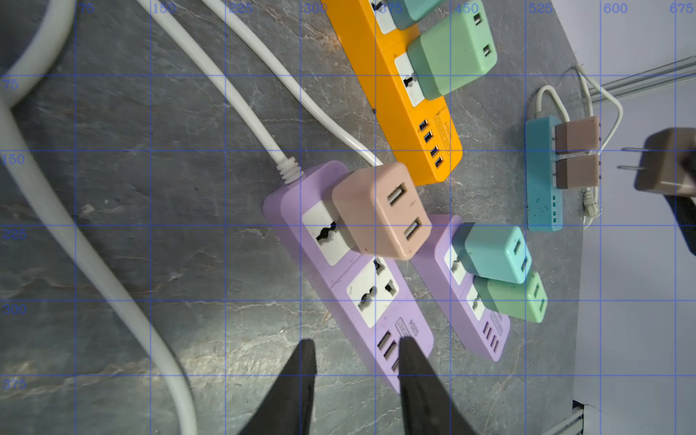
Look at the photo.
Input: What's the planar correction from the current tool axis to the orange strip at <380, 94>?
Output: 0.024 m right, 0.080 m up
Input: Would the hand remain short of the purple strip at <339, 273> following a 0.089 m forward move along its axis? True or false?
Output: false
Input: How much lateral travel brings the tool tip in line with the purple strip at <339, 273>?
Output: 0.006 m left
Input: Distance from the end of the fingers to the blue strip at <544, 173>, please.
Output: 0.402 m
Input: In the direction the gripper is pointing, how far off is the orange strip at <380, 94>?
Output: 0.143 m
